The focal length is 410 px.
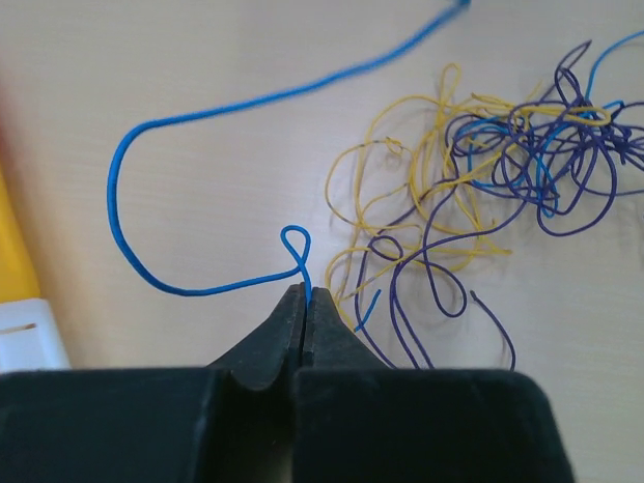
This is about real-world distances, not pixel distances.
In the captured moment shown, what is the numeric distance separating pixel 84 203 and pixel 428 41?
26.9 cm

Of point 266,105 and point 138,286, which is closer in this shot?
point 138,286

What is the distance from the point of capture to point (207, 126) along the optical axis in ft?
0.942

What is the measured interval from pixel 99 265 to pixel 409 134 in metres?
0.222

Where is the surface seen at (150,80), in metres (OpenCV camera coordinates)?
(-0.127, -0.120, 0.303)

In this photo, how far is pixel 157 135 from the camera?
0.288m

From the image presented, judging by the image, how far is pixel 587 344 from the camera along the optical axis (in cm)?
22.8

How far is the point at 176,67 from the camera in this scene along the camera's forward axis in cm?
30.5

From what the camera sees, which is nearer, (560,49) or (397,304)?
(397,304)

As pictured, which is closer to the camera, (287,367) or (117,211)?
(287,367)

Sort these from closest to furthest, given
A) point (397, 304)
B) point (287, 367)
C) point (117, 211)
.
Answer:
point (287, 367) < point (397, 304) < point (117, 211)

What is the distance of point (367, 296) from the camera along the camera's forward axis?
24.4 cm

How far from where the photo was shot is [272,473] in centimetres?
6.6

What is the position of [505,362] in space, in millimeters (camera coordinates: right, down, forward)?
(105, 69, 228)

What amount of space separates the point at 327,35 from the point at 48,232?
9.49 inches

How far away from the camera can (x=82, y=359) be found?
24.3cm

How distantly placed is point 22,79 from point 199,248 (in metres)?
0.203

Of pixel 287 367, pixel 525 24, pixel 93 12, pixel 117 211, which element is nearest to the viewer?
pixel 287 367

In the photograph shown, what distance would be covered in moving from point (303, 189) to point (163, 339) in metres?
0.128

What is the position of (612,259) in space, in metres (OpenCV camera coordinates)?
(0.176, 0.011, 0.242)

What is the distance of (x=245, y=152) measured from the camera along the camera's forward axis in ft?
0.916

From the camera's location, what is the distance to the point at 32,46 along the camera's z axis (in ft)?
1.048

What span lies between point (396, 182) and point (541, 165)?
3.74 inches
